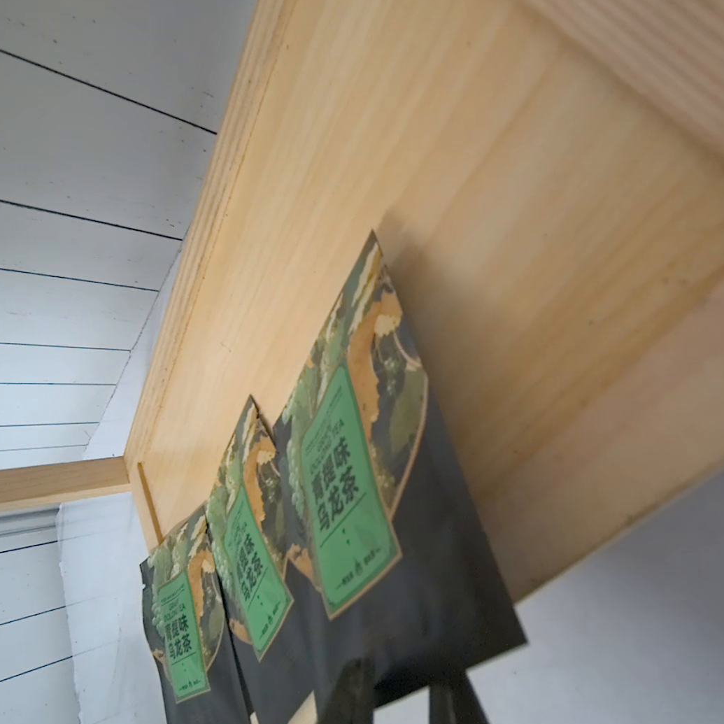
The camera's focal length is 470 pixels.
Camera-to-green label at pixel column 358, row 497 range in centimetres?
10.8
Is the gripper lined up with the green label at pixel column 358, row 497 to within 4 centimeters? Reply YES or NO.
YES.
